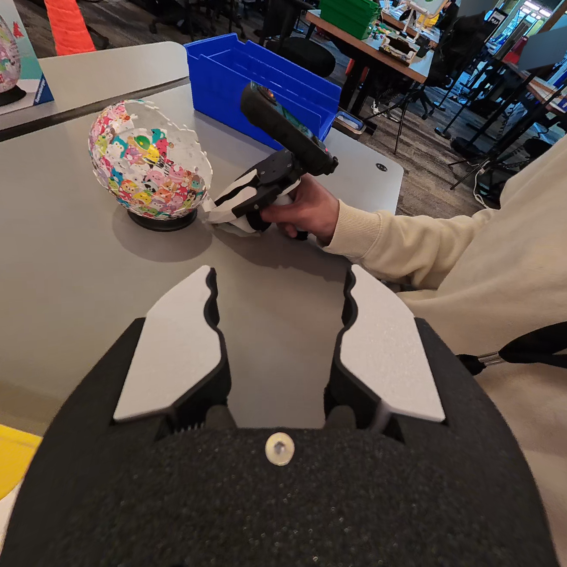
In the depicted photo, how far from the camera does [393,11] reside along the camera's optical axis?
2.051 m

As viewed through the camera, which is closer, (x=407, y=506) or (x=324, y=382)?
(x=407, y=506)

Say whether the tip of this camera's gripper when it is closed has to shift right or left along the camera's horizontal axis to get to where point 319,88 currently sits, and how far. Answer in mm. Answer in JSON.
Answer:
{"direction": "right", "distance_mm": 87}

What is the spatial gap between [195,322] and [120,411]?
33 millimetres

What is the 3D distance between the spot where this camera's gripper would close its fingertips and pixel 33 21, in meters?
3.133

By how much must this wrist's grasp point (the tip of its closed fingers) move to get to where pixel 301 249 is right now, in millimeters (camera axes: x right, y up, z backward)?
(30, 45, -244)

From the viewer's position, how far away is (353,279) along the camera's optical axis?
0.111 metres

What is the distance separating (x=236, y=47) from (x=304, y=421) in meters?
0.779

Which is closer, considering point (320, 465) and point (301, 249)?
point (320, 465)

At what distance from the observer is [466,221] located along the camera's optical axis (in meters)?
0.367

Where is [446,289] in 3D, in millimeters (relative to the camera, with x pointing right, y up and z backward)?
(224, -8, -327)

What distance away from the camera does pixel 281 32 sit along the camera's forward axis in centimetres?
153.1

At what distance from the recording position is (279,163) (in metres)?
0.301

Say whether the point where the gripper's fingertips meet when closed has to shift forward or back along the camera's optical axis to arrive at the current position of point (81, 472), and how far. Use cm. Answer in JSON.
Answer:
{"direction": "back", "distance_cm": 9.4}

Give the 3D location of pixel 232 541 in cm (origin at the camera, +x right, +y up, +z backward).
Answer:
(-0.8, -4.1, -3.8)

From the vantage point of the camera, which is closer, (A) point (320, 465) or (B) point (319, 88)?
(A) point (320, 465)

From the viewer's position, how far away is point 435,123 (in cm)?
345.5

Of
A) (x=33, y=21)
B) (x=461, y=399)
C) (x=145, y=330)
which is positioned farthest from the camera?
(x=33, y=21)

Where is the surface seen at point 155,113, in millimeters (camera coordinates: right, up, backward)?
(-130, 173, -243)

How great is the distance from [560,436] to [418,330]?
22.1 cm

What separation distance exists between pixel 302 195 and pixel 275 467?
0.322 metres

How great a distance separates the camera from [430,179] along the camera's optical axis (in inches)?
93.22

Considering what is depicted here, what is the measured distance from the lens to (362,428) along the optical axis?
7.0 centimetres

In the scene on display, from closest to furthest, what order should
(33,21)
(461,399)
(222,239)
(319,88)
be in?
(461,399) < (222,239) < (319,88) < (33,21)

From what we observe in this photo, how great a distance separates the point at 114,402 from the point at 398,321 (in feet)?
0.298

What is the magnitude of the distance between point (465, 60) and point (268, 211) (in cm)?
455.1

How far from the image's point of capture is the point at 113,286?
27.0cm
